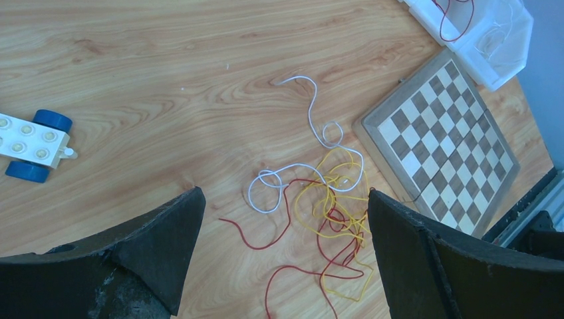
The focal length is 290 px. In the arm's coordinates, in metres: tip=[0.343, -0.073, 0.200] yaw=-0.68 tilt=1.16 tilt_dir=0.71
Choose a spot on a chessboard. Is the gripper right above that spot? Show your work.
Chessboard: pixel (429, 134)
Going straight down, the gripper lands at: (216, 213)
Gap right in the image ≈ 0.329 m
Gap up in the image ≈ 0.136 m
Image right, in the arm's axes = (cos(yaw), sin(yaw)) = (cos(-0.68), sin(-0.68)) = (0.778, -0.629)
Image up, in the arm's axes = (-sin(yaw), cos(yaw)) = (0.629, 0.778)
Move = gap right × image right + gap up × image up = 0.329 × (0.778, -0.629) + 0.136 × (0.629, 0.778) = (0.342, -0.101) m
Target = tip + move = (0.343, -0.073) + (0.342, -0.101) = (0.685, -0.174) m
Distance to move = √(0.342² + (-0.101)²) = 0.357 m
Lined up (within 0.02 m)? 0.357 ≥ 0.02, so no
